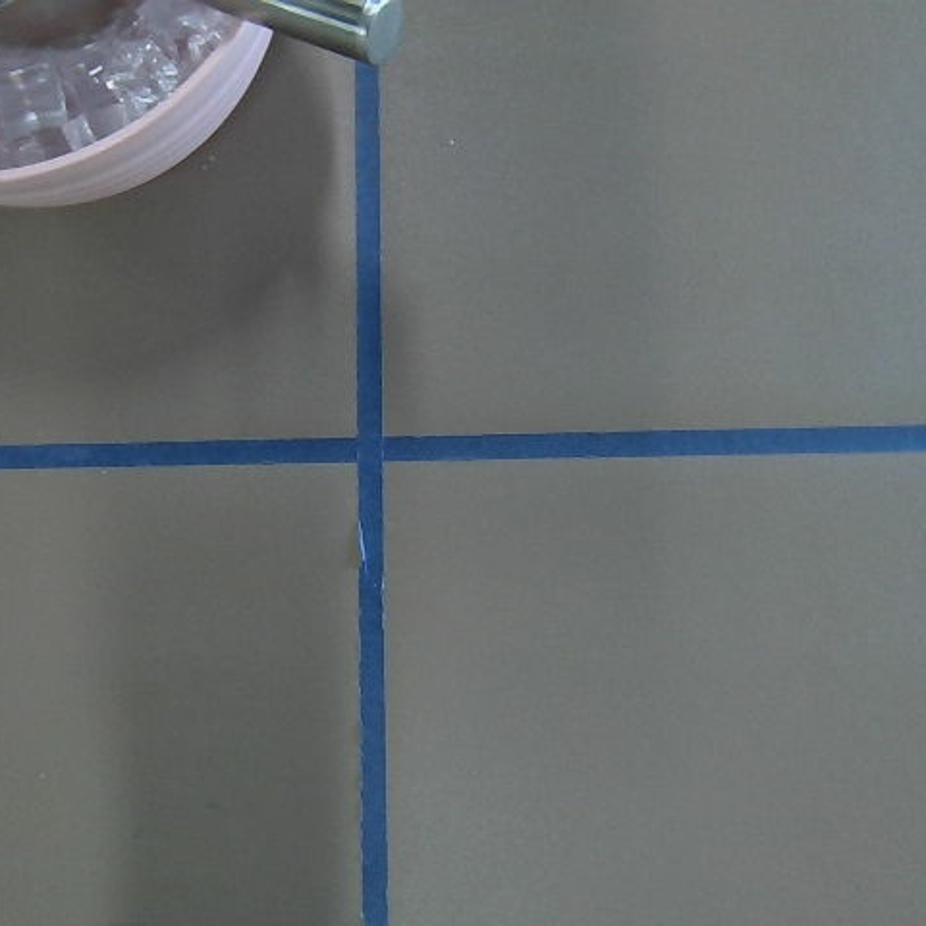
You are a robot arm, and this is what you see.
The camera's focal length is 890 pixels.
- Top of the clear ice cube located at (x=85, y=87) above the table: 5.9cm
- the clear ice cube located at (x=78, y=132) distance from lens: 31.8cm
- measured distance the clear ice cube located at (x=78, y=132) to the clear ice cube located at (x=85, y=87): 1.7cm
